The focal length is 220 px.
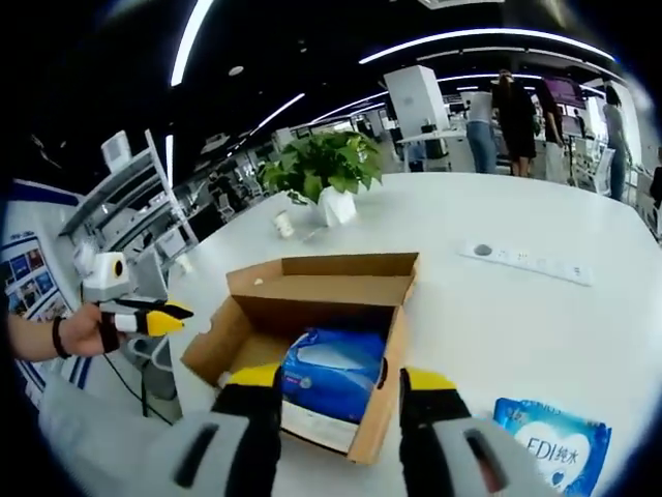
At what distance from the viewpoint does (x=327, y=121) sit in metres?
5.324

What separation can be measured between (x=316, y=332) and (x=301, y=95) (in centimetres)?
579.7

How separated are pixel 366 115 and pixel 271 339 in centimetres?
664.7

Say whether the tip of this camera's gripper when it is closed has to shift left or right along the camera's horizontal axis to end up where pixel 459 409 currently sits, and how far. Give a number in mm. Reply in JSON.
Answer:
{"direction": "right", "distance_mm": 34}

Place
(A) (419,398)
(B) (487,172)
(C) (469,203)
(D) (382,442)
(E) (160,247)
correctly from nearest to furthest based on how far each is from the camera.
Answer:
(A) (419,398), (D) (382,442), (C) (469,203), (E) (160,247), (B) (487,172)

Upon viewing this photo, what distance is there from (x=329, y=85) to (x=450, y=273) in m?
5.850

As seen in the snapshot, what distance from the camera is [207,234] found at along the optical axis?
7.651 ft

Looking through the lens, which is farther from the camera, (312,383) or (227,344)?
(227,344)

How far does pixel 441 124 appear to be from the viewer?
4051 mm

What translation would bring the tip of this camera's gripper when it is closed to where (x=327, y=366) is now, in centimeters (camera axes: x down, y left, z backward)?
(5.1, 2.5, -8.9)

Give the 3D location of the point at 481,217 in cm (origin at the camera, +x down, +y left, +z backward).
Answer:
(-12.3, -35.6, -46.0)

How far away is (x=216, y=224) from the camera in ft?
8.200

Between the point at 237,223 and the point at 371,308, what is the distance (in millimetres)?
1375

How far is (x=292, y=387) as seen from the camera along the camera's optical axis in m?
0.220

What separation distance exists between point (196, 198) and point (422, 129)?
19.181 ft

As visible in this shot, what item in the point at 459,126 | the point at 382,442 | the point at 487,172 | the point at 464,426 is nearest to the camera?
the point at 464,426

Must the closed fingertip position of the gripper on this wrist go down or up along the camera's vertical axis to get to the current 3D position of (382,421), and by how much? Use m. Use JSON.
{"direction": "down", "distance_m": 0.091}

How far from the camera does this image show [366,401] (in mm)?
179

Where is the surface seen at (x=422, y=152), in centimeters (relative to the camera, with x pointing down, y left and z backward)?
(-223.0, -160.5, -365.2)

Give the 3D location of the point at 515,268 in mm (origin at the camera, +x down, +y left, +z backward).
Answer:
(4, -309, -296)

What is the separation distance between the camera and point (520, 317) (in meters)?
0.224

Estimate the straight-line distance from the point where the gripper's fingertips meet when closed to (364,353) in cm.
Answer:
9.4

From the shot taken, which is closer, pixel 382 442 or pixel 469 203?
pixel 382 442

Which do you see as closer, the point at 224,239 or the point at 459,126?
the point at 224,239

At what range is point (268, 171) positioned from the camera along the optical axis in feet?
1.936

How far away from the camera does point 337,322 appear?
26.8cm

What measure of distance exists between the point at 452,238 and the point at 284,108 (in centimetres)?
587.5
